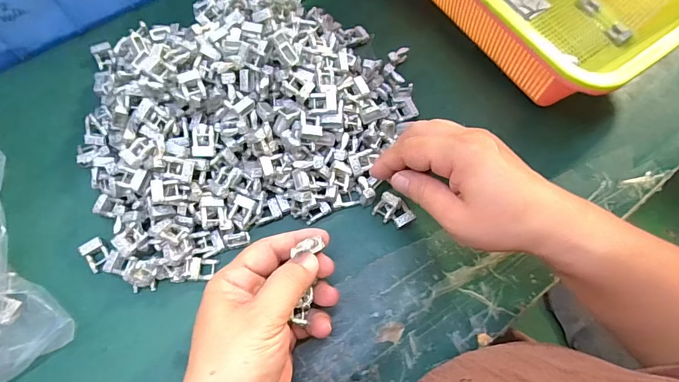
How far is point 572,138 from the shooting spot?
1.154 feet

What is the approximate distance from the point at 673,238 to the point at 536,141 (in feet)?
3.93

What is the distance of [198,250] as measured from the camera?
296mm

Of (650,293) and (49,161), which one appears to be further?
(49,161)

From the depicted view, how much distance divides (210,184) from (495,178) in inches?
7.95

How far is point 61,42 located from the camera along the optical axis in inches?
14.89

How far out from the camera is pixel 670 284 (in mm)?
220

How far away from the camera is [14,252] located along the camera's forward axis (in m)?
0.30

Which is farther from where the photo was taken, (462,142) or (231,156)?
(231,156)

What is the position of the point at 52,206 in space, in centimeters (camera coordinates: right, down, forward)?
(-22.8, 1.2, 31.3)

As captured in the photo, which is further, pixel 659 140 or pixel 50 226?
pixel 659 140

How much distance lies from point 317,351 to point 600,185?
273 millimetres

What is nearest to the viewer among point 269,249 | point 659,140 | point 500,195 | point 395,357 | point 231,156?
point 500,195

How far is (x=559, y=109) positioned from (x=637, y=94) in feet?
0.26

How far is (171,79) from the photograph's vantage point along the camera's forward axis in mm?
300

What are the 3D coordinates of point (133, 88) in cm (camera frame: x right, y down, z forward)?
(-15.8, -7.9, 30.2)

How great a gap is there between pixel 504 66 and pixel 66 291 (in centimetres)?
41.2

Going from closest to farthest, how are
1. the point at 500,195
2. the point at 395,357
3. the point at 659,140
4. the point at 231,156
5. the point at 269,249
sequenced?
the point at 500,195
the point at 269,249
the point at 395,357
the point at 231,156
the point at 659,140

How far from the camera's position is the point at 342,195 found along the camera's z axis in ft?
1.05

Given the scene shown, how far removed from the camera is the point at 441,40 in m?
0.39

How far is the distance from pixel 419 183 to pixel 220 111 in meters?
0.17

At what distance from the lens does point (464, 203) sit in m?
0.23

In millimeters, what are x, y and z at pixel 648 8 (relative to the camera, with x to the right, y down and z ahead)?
(287, -170, 366)
